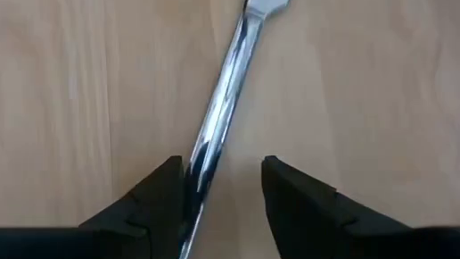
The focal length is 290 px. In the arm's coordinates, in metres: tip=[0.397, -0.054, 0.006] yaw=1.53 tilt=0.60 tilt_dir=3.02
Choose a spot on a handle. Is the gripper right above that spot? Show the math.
Handle: at (210, 135)
Going straight down, the gripper lands at: (218, 169)
Gap right in the picture ≈ -0.004 m
Gap up in the picture ≈ 0.014 m
Picture right, in the arm's axes = (cos(yaw), sin(yaw)) = (cos(1.53), sin(1.53)) = (0.041, 0.999)
Picture up, in the arm's axes = (-sin(yaw), cos(yaw)) = (-0.999, 0.041)
Move = gap right × picture right + gap up × picture up = -0.004 × (0.041, 0.999) + 0.014 × (-0.999, 0.041) = (-0.014, -0.003) m
Goal = tip + move = (0.397, -0.054) + (-0.014, -0.003) = (0.383, -0.057) m
Distance to move = √((-0.014)² + (-0.003)²) = 0.014 m
Lined up (within 0.02 m)? 0.014 < 0.02, so yes
